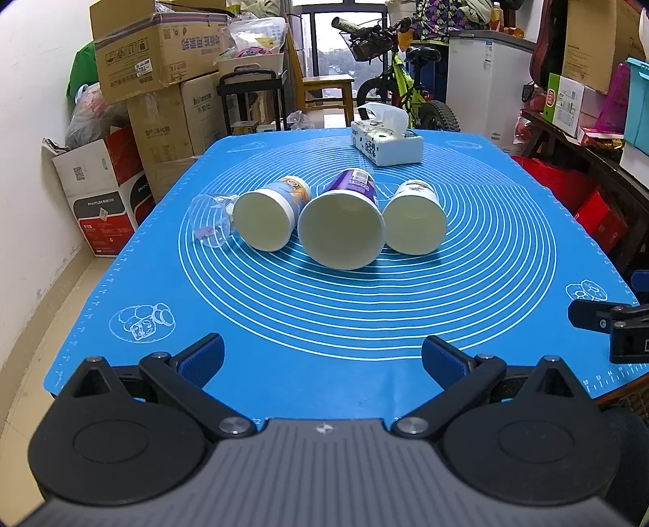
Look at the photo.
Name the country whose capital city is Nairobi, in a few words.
Kenya, in East Africa
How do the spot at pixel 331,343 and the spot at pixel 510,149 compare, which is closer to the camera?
That's the spot at pixel 331,343.
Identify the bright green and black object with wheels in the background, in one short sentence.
It is a bicycle.
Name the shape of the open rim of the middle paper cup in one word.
Round
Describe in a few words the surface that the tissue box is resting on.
A blue mat with white rings
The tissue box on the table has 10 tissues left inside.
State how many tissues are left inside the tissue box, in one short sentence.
There are 10 tissues left in the box.
